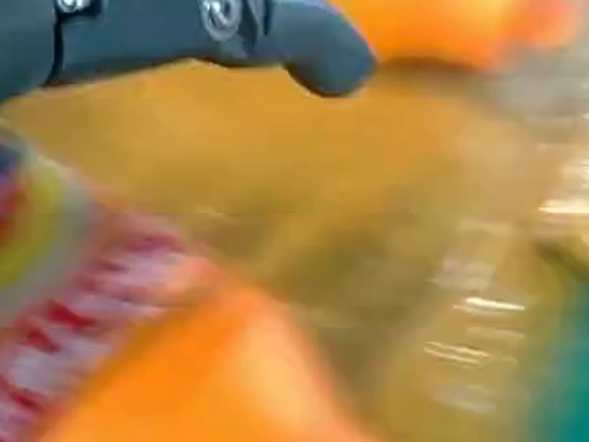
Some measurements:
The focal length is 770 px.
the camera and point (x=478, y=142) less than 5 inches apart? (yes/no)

no

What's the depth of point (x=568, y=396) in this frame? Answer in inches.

approximately 7.7 inches

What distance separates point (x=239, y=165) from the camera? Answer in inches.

approximately 8.4 inches

